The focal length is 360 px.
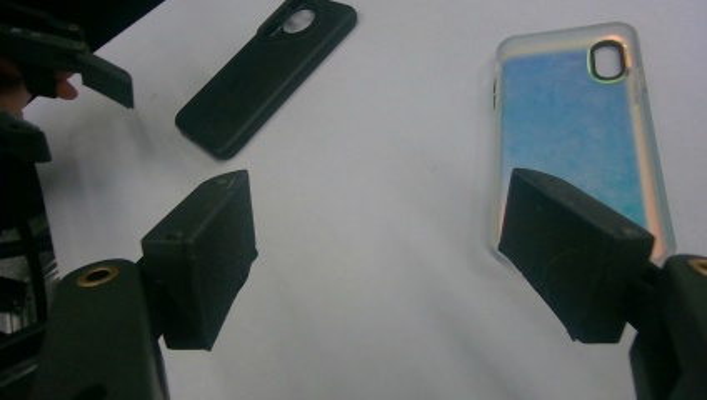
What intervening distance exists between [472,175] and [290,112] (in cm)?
14.3

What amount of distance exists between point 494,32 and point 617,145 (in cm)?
11.5

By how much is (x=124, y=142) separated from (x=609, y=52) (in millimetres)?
374

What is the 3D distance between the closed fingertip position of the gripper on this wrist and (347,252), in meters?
0.097

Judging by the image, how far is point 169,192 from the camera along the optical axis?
0.897 feet

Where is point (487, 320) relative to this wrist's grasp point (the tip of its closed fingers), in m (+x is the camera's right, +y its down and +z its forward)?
(0.054, 0.050, 0.055)

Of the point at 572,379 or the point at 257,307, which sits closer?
the point at 572,379

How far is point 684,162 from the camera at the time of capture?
173mm

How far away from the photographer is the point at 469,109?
226 millimetres

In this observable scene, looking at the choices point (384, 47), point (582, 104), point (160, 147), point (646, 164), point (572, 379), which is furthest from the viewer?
point (160, 147)

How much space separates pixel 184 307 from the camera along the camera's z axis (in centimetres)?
7.2

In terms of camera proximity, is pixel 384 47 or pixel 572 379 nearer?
pixel 572 379

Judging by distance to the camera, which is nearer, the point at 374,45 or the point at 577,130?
the point at 577,130

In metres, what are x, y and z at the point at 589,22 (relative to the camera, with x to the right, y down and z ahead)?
(0.151, -0.113, 0.230)

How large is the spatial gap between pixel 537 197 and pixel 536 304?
0.099 metres

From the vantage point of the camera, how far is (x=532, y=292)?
167 mm

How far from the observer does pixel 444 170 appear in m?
0.211

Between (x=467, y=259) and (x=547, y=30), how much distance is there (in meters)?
0.167

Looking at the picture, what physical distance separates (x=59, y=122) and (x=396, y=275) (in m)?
0.393

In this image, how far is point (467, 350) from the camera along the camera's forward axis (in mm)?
165

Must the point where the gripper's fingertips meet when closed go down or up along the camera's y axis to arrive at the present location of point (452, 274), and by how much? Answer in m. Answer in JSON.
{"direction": "down", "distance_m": 0.031}

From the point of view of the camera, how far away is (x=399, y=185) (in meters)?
0.215

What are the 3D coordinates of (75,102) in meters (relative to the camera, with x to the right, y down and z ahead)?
(-0.293, -0.103, 0.380)

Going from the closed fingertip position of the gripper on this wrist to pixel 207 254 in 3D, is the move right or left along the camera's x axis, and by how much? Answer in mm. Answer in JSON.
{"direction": "left", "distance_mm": 39}

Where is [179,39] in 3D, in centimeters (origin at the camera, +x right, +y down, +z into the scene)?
(-18.0, -16.6, 37.3)

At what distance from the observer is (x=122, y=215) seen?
0.912ft

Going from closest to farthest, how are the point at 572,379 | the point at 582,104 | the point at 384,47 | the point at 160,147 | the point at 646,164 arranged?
1. the point at 572,379
2. the point at 646,164
3. the point at 582,104
4. the point at 384,47
5. the point at 160,147
